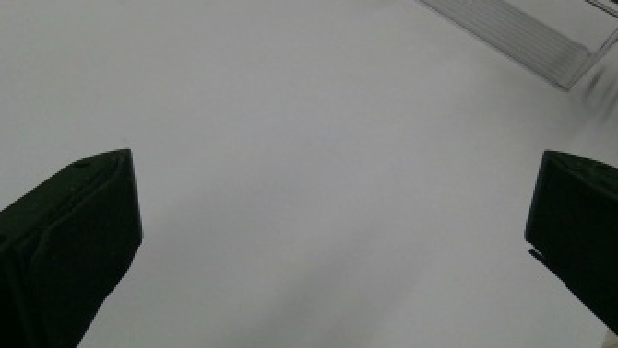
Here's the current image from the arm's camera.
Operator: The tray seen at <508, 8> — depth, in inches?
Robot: 16.6 in
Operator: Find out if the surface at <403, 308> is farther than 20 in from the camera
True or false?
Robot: false
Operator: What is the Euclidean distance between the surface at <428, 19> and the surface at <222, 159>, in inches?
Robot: 10.2 in
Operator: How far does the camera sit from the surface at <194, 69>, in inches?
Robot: 11.0 in
